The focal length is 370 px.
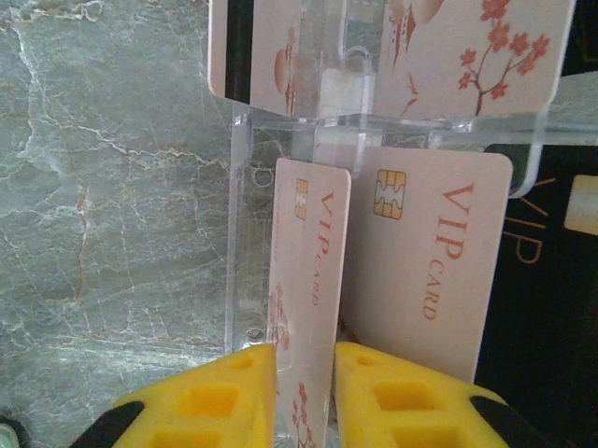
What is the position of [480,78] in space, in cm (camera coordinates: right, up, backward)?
(3.4, 2.7, -6.9)

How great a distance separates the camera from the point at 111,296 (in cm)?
13.3

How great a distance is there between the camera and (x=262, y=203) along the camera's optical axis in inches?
5.14

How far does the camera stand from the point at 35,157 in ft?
0.39

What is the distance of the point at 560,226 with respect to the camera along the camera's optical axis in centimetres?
7.4

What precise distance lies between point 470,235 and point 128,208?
0.361ft

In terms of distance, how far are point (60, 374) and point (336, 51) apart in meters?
0.15

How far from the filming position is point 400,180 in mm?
81

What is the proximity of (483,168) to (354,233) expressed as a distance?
1.49 inches

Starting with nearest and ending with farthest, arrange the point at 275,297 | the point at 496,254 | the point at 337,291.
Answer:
1. the point at 496,254
2. the point at 337,291
3. the point at 275,297

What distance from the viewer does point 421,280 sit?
76mm

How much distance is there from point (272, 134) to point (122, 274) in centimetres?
7.4

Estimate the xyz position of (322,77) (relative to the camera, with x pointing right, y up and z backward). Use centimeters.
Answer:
(0.6, 4.5, -11.5)

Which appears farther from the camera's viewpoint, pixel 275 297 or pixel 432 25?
pixel 275 297

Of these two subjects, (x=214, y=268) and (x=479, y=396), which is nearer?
(x=479, y=396)

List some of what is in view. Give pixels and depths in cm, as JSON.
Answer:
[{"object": "pink VIP card", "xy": [308, 281], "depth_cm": 9.6}]

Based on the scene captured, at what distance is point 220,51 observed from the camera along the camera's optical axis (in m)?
0.07

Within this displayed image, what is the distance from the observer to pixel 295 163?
0.342 ft
